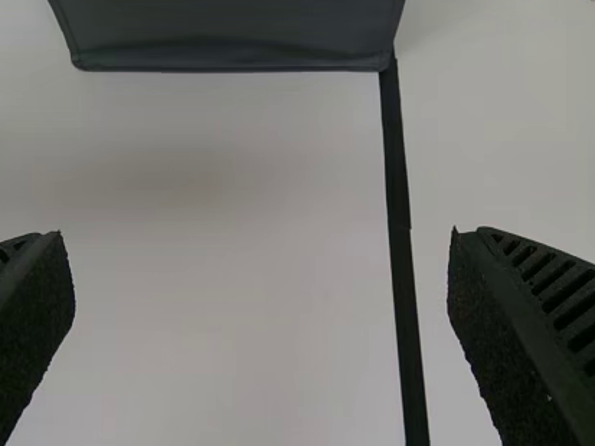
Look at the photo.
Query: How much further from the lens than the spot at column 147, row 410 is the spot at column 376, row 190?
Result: 8 centimeters
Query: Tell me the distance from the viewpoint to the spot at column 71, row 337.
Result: 42 centimeters
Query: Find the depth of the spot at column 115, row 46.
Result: 50 centimeters
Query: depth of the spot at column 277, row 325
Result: 43 centimeters
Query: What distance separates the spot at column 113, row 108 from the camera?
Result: 51 centimeters
